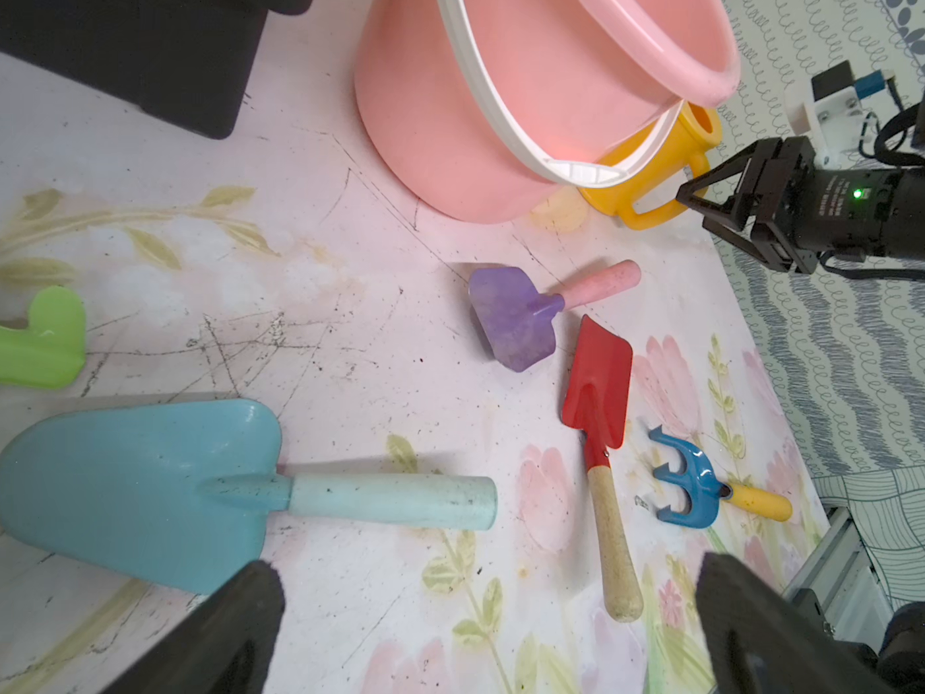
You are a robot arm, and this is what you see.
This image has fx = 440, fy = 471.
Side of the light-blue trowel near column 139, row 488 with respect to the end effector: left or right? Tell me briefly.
For the light-blue trowel near column 139, row 488, it's left.

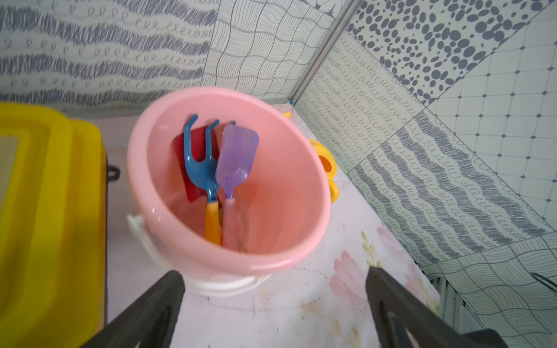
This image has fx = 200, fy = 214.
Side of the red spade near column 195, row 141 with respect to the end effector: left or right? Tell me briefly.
For the red spade near column 195, row 141, it's left.

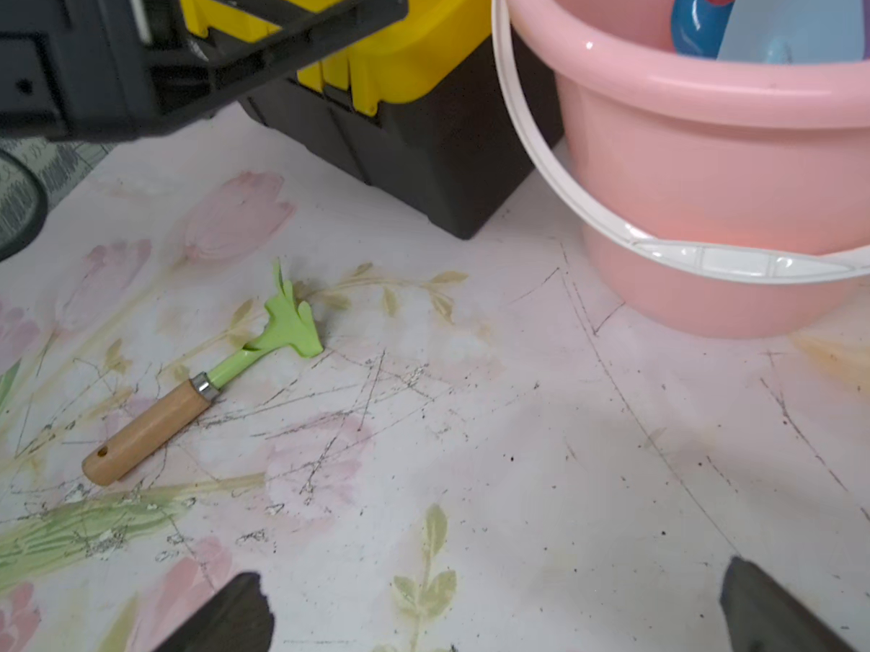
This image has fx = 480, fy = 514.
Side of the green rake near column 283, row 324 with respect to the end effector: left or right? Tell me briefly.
For the green rake near column 283, row 324, it's left.

